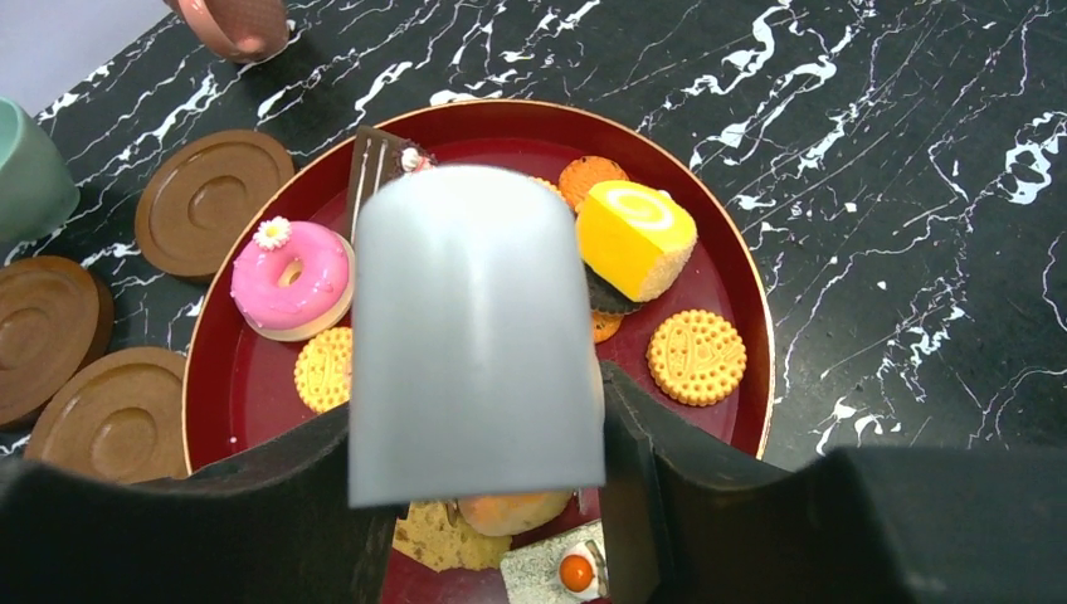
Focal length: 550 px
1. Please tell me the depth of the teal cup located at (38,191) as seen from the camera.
Maybe 0.34 m.
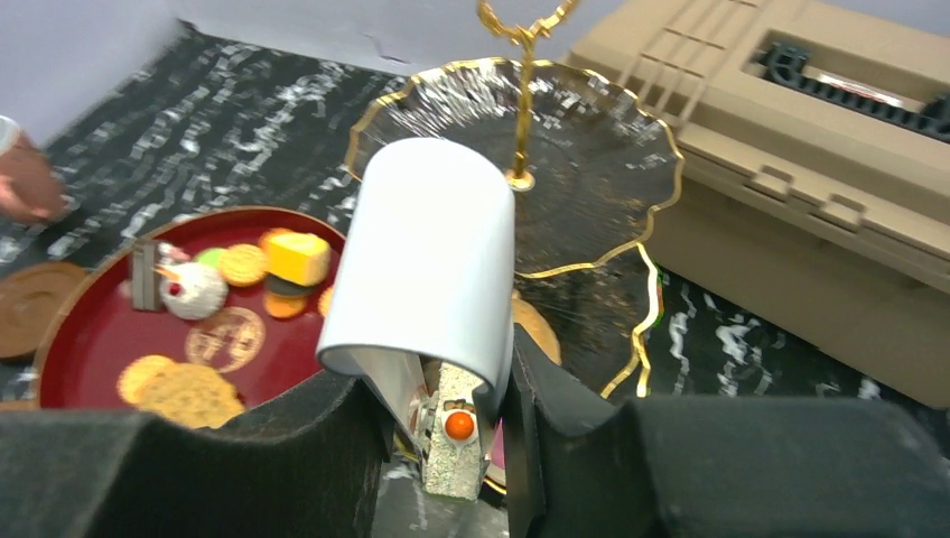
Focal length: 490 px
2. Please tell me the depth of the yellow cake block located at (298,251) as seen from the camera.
Maybe 0.47 m.
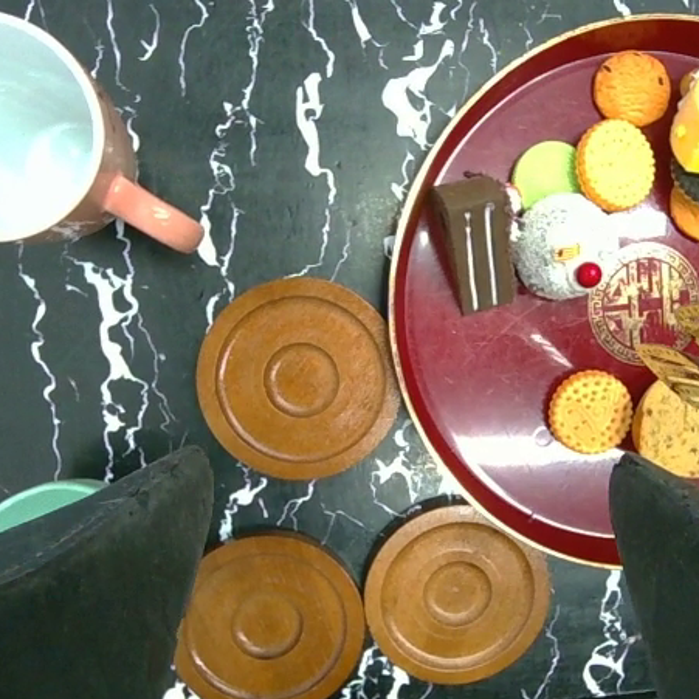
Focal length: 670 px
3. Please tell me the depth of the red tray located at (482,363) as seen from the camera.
Maybe 0.38 m.
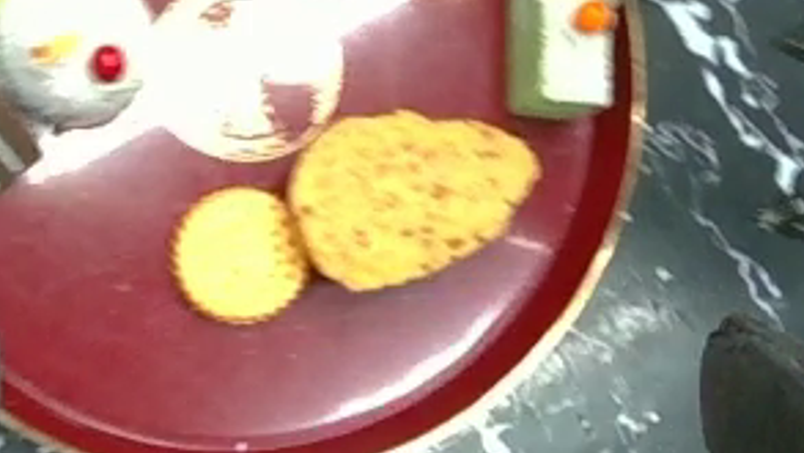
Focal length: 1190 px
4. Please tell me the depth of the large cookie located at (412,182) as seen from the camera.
Maybe 0.43 m.
